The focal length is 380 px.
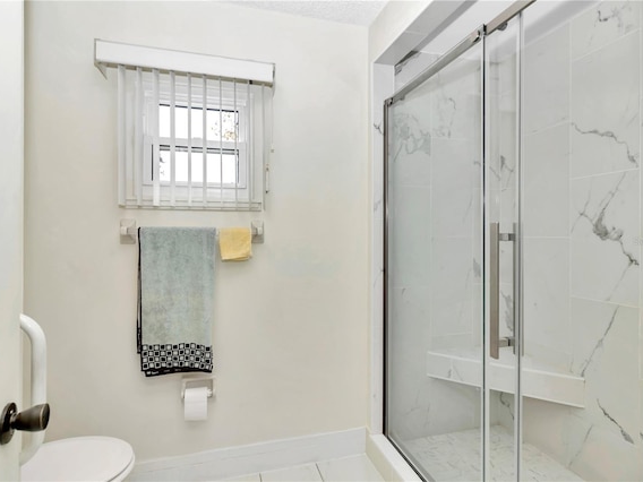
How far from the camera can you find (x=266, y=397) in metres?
1.84

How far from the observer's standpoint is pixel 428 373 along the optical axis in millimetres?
1681

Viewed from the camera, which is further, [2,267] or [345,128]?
[345,128]

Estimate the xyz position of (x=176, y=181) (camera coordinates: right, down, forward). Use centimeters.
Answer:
(-66, -27, 170)

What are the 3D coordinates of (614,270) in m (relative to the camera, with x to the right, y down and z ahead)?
(1.10, 0.11, 1.47)

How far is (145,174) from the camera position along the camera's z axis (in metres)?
1.68

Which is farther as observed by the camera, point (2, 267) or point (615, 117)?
point (615, 117)

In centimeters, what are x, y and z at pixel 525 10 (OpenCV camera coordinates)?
(64, -73, 122)

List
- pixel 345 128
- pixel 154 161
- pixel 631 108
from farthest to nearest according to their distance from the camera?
1. pixel 345 128
2. pixel 154 161
3. pixel 631 108

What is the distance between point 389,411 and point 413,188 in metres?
1.11

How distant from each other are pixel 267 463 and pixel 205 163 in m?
1.45

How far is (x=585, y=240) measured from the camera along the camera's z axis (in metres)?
1.51

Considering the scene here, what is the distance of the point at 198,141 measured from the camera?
5.68 ft

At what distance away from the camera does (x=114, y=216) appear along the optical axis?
1630 mm

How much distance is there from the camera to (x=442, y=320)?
5.19 ft

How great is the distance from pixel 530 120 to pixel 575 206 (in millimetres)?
387

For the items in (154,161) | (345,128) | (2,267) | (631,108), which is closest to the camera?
(2,267)

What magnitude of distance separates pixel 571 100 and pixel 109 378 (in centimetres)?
224

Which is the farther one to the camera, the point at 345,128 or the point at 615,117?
the point at 345,128

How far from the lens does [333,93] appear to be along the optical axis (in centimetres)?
192

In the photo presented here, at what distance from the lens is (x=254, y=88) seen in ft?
5.92

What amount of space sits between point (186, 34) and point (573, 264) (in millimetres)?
1929

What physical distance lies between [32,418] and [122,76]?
144 centimetres
